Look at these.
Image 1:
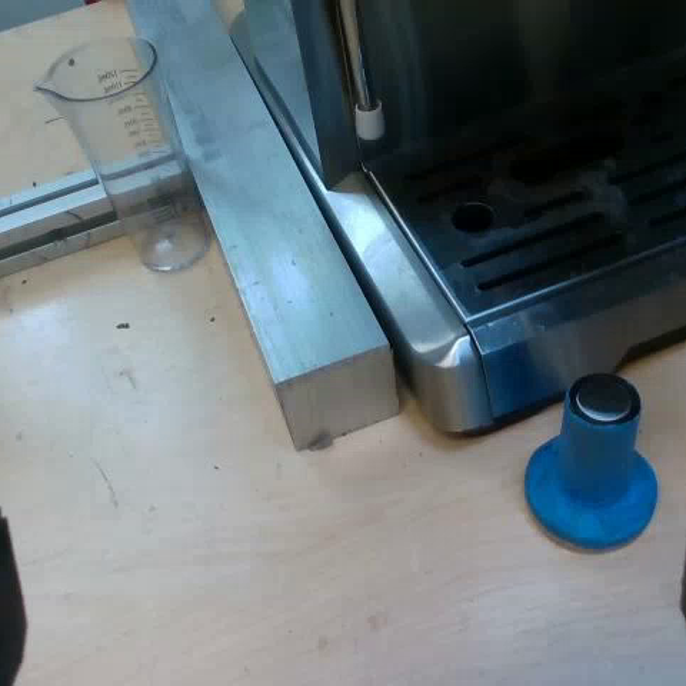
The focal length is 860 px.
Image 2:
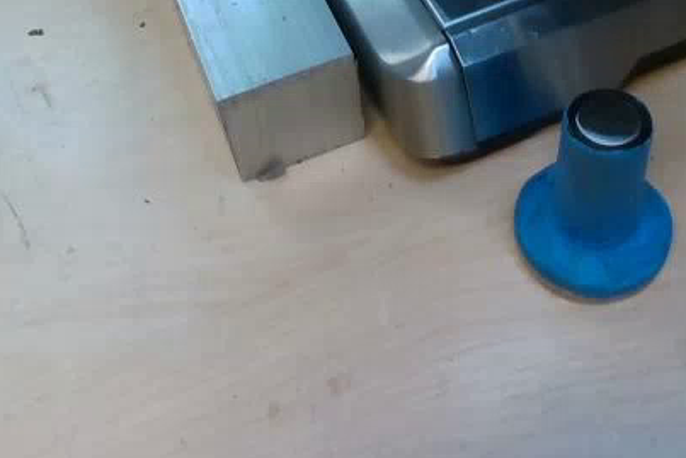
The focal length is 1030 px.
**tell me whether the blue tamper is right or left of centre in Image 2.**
right

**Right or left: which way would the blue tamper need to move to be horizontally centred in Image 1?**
left

